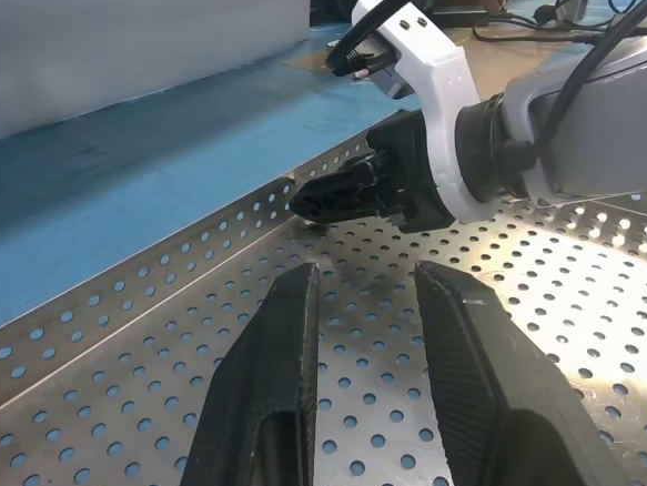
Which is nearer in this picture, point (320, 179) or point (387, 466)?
point (387, 466)

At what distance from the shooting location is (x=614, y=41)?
0.150 meters

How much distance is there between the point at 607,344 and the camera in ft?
0.694

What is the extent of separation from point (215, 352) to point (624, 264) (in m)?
0.241

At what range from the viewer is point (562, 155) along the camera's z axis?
17.3cm

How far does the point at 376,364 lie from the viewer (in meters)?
0.210

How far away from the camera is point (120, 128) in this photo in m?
0.481

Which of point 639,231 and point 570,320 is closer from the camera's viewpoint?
point 570,320

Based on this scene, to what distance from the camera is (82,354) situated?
0.734ft

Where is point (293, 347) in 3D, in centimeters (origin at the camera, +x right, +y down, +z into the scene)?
(-0.5, 1.6, 6.6)

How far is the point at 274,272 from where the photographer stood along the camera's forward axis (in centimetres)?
27.0

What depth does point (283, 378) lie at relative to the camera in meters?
0.061

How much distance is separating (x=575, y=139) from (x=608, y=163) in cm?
1.5

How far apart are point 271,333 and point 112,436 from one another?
0.159m

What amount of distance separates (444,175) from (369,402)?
0.110 meters

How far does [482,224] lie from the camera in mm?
299

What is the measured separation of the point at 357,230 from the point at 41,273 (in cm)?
21.0

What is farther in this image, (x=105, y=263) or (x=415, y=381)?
(x=105, y=263)

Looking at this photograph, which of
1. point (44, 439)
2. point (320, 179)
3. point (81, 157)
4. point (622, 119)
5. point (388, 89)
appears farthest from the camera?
point (81, 157)

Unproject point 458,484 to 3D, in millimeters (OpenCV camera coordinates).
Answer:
(23, 40, 72)

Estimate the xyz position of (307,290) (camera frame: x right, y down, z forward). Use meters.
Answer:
(-0.003, 0.009, 0.080)

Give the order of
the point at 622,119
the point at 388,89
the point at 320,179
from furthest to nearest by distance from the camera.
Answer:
the point at 320,179 → the point at 388,89 → the point at 622,119

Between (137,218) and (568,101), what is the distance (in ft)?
0.946
